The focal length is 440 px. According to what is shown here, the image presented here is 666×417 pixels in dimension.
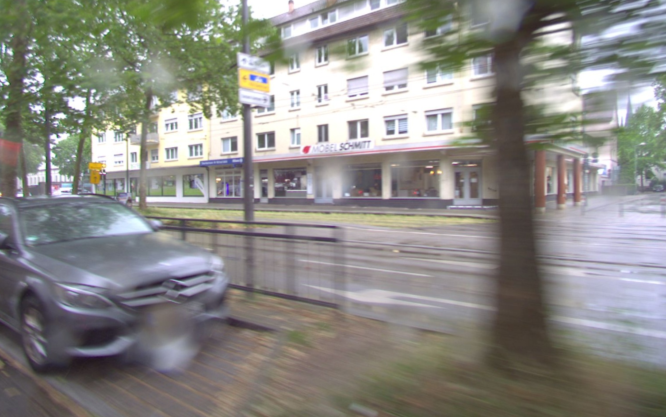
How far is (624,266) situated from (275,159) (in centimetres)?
2626

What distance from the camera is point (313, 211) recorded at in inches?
1130

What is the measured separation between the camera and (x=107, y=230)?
5618 millimetres

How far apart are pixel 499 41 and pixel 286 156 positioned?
2983 centimetres

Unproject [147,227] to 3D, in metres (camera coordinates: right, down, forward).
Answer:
(-2.23, 0.22, 5.17)

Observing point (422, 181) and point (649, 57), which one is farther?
point (422, 181)

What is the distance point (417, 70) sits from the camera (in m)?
3.01

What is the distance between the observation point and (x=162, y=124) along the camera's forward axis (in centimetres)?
4318

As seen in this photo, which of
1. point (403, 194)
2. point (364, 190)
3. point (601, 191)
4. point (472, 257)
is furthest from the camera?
point (601, 191)

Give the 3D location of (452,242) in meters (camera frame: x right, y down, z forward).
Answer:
(3.14, 0.86, 11.98)

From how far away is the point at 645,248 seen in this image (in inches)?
416

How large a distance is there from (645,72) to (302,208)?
29.7 m

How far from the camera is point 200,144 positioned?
130 feet

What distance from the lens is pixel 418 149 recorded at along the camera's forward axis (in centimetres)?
2551

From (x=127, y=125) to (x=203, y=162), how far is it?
776 inches

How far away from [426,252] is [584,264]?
3086 mm

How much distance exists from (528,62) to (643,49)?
881 millimetres

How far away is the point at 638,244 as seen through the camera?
1166cm

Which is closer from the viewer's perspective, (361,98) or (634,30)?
(634,30)

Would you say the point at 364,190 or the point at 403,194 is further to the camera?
the point at 364,190

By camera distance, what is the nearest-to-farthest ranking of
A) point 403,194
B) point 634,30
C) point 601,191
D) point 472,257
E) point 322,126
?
point 634,30 < point 472,257 < point 403,194 < point 322,126 < point 601,191

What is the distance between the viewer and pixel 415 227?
17229 millimetres

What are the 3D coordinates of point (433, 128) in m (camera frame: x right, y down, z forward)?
(5.89, -4.64, 26.42)
